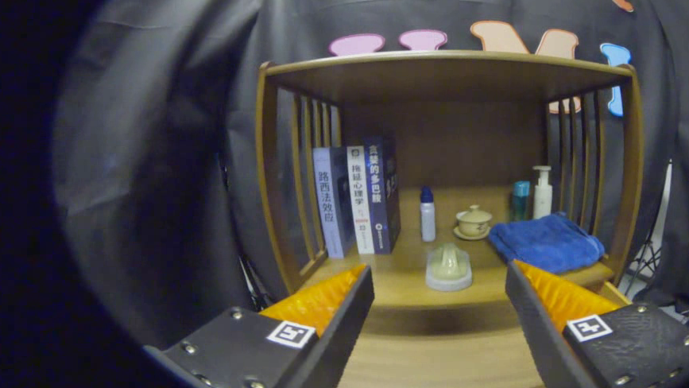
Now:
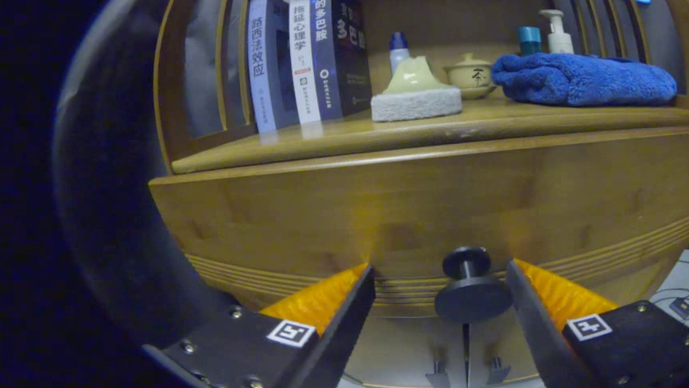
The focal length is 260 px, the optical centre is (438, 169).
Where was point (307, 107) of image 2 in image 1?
[365, 245]
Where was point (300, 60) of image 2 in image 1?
[360, 212]
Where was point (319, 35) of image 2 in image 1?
[375, 198]
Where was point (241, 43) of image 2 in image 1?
[311, 192]
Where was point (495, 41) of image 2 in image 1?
[497, 183]
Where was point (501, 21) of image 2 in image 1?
[504, 160]
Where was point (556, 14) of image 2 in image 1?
[544, 170]
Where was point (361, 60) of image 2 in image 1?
[397, 197]
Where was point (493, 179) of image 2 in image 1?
[483, 326]
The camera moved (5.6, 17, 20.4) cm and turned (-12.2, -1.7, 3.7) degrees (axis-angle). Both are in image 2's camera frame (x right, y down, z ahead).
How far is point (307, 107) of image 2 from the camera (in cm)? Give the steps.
Match in image 1: (365, 245)
Lens distortion: too large to triangulate
Depth ~ 31.8 cm
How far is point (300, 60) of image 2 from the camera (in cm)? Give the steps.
Match in image 1: (360, 212)
Lens distortion: too large to triangulate
Depth ~ 29.2 cm
